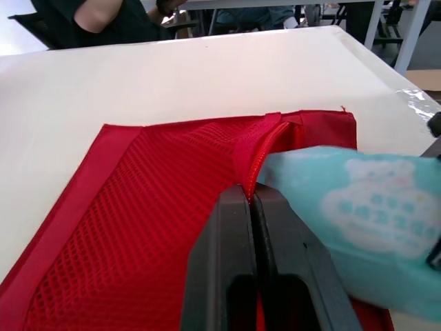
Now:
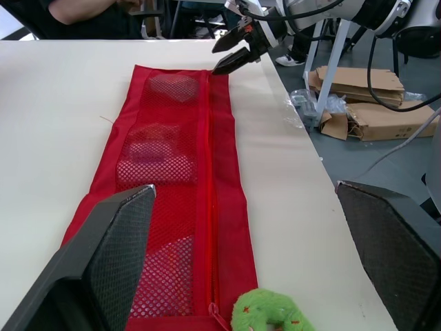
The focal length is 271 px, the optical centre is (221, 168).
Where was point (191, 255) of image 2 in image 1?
out of view
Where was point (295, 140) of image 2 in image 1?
out of view
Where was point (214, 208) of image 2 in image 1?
out of view
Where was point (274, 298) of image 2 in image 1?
out of view
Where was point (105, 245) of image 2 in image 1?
on the gripper
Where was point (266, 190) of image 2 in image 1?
out of view
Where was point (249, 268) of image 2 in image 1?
out of view
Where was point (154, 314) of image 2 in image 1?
out of view
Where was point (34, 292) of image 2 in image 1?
on the gripper
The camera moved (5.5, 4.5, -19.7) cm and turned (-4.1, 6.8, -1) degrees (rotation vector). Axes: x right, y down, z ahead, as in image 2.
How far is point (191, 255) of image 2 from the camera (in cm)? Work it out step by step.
Match in image 1: out of view, so can't triangulate
Estimated depth ≈ 24.5 cm
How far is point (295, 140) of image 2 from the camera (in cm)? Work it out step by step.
Match in image 1: out of view, so can't triangulate
Estimated depth ≈ 38.5 cm
